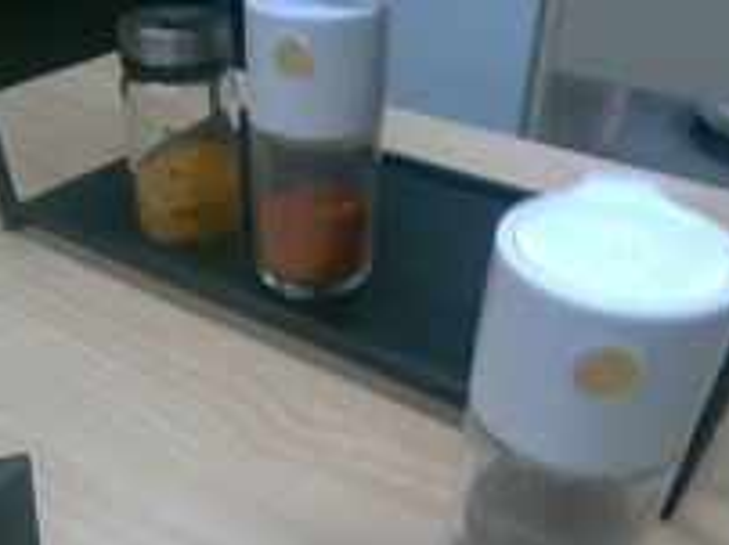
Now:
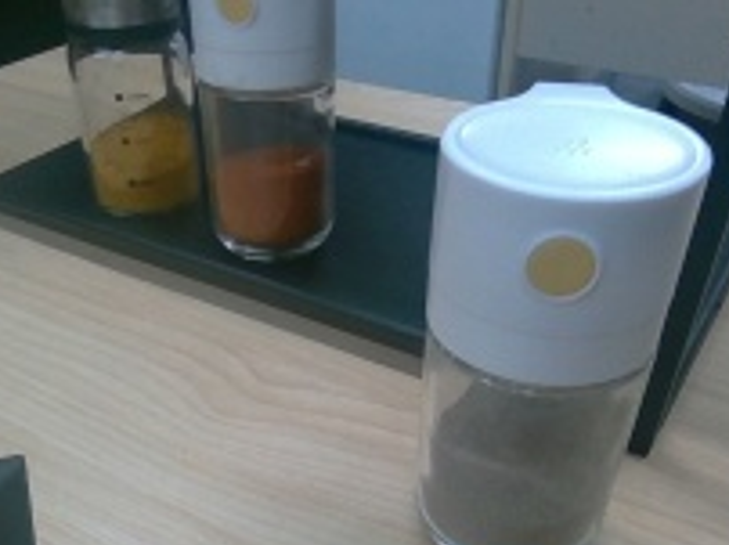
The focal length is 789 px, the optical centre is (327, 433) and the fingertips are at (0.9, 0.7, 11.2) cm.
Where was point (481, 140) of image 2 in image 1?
[534, 243]
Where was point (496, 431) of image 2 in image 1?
[530, 503]
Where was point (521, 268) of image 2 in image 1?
[567, 369]
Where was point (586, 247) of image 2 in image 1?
[631, 356]
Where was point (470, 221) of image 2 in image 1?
[520, 322]
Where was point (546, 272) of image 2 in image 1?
[591, 375]
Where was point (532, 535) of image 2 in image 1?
out of view
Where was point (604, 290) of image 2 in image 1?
[644, 394]
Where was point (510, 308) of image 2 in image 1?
[553, 402]
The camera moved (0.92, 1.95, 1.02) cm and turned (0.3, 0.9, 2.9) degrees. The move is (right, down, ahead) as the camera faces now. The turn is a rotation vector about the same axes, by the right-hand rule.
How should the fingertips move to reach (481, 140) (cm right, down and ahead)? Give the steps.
Match in image 1: (534, 243)
Lens distortion: small
Corrected for the turn = (534, 243) rotated by (-0.3, -0.9, -2.9) degrees = (511, 238)
Shift in y = 238 - 140 = 98 px
Pixels from centre = 238 - 433 = -195 px
Depth = (focal length × move down - pixels from centre × move ahead) / shift = (789 × 1.95 - (-195) × 1.02) / 98 = (1538.55 - (-198.9)) / 98 = 1737.45 / 98 = 17.7 cm
Right of the camera = (x - centre x) × depth / focal length = (481 - 327) × 17.7 / 789 = 3.5 cm
Down from the camera = (y - centre y) × depth / focal length = (140 - 433) × 17.7 / 789 = -6.6 cm
From the fingertips = (right, down, depth) - fingertips = (3.5, -6.6, 17.7) - (0.9, 0.7, 11.2) = (2.6, -7.3, 6.5) cm
Is that point where the fingertips would close? no
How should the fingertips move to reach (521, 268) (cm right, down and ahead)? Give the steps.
Match in image 1: (567, 369)
Lens distortion: small
Corrected for the turn = (567, 369) rotated by (-0.3, -0.9, -2.9) degrees = (550, 362)
Shift in y = 362 - 268 = 94 px
Pixels from centre = 362 - 433 = -71 px
Depth = (focal length × move down - pixels from centre × move ahead) / shift = (789 × 1.95 - (-71) × 1.02) / 94 = (1538.55 - (-72.42)) / 94 = 1610.97 / 94 = 17.1 cm
Right of the camera = (x - centre x) × depth / focal length = (521 - 327) × 17.1 / 789 = 4.2 cm
Down from the camera = (y - centre y) × depth / focal length = (268 - 433) × 17.1 / 789 = -3.6 cm
From the fingertips = (right, down, depth) - fingertips = (4.2, -3.6, 17.1) - (0.9, 0.7, 11.2) = (3.3, -4.3, 5.9) cm
Is that point where the fingertips would close? no
